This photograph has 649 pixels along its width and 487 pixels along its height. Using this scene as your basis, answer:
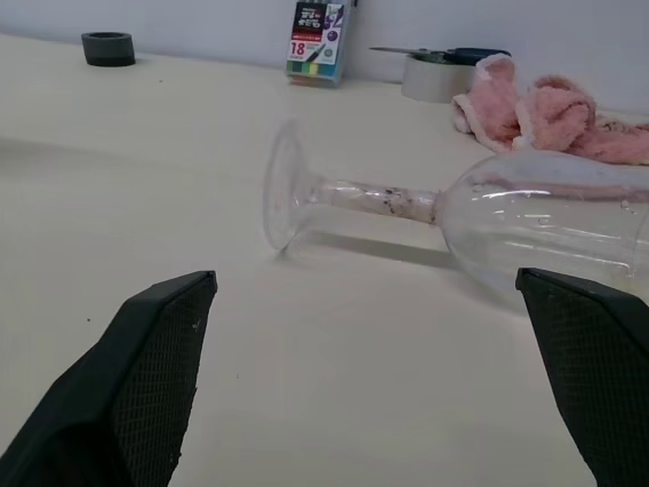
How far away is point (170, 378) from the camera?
74 millimetres

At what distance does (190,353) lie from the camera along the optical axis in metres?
0.08

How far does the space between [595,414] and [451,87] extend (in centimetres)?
57.4

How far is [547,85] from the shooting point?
19.12 inches

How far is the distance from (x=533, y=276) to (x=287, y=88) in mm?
556

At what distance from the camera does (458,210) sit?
0.742ft

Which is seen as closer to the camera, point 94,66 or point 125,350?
point 125,350

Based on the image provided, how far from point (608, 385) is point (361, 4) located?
0.68 metres

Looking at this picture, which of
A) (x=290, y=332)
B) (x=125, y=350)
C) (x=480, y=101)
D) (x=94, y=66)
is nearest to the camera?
(x=125, y=350)

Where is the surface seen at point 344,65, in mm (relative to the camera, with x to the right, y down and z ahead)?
(31, -272, 687)

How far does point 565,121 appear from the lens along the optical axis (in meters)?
0.43

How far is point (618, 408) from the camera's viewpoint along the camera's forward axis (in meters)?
0.07

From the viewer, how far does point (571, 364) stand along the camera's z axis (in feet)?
0.27

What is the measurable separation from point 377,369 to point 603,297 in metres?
0.12

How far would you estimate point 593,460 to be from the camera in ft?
0.25

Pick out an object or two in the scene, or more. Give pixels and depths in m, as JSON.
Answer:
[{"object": "marker-pen case", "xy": [320, 28], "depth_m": 0.595}]

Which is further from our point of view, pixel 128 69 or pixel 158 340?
pixel 128 69

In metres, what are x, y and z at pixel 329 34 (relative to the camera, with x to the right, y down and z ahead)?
(0.007, -0.276, 0.594)
